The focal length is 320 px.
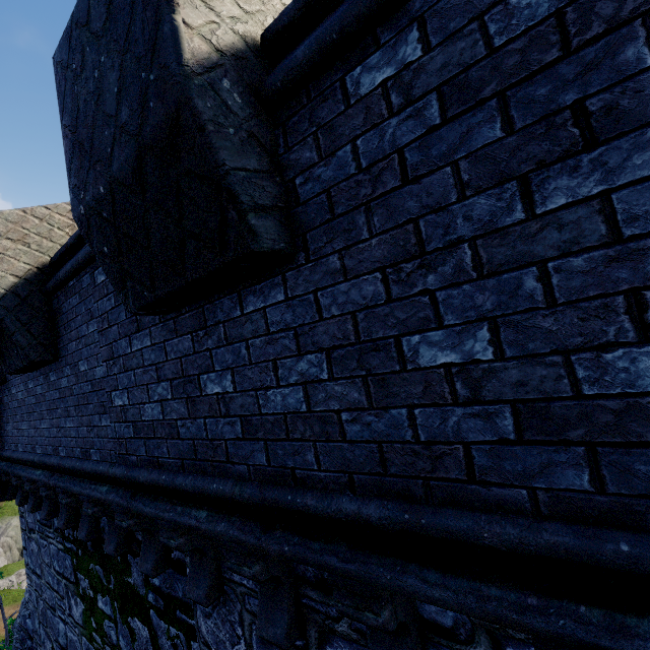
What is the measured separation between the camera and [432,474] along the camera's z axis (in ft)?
4.36

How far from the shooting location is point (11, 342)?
3.81 metres

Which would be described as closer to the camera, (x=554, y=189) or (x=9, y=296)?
(x=554, y=189)

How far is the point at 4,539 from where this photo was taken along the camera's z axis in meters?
32.8

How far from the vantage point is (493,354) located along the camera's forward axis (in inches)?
46.3

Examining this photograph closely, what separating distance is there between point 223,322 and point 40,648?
35.3 feet

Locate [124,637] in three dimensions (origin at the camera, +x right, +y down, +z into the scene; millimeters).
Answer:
(-2789, 4343, 4520)

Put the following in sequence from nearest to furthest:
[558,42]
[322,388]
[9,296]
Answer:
[558,42] → [322,388] → [9,296]

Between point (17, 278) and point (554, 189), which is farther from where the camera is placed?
point (17, 278)

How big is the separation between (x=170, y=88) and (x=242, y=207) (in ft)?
1.83

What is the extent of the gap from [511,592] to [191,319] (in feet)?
7.33

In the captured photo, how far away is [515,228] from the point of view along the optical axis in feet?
3.66

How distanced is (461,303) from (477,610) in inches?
49.0

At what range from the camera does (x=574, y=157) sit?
3.32 feet

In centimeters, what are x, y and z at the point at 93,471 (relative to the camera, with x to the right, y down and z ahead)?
(-238, 151, 335)

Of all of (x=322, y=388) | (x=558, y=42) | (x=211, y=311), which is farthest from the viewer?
(x=211, y=311)

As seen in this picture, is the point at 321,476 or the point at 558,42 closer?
the point at 558,42

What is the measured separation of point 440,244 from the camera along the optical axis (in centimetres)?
126

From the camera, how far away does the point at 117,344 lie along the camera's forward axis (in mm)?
3016

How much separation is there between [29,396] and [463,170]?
6.41 meters

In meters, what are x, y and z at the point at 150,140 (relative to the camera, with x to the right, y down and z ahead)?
(-0.81, -0.86, 1.51)

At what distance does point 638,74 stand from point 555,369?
2.88 ft

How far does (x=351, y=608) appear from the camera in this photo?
69.4 inches
